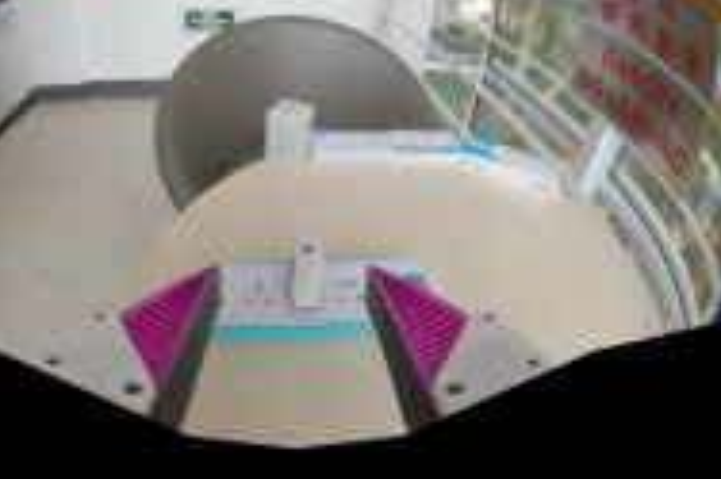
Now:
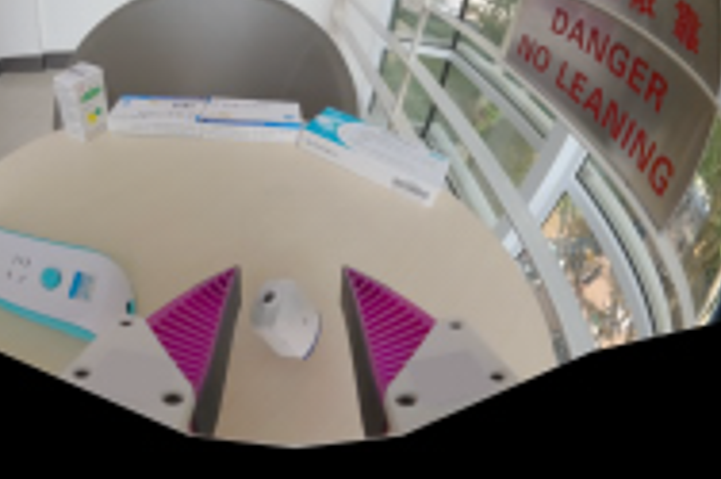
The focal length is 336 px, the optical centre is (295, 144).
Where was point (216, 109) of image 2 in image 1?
[400, 139]
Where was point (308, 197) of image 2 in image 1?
[488, 200]
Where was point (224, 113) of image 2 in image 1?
[408, 142]
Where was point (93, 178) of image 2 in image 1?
[331, 202]
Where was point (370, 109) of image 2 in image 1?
hidden
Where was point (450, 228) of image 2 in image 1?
[565, 211]
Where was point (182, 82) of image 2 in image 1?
hidden
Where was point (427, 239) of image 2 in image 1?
[557, 219]
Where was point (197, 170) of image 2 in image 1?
[410, 188]
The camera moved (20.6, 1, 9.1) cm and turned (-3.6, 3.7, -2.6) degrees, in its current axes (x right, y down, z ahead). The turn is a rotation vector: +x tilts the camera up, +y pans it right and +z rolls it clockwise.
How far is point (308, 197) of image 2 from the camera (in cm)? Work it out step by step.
Same point in image 1: (488, 200)
Lens distortion: too large to triangulate
Depth by eye ~ 30.2 cm
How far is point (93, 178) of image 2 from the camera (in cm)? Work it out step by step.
Same point in image 1: (331, 202)
Lens distortion: too large to triangulate
Depth by eye ~ 27.8 cm
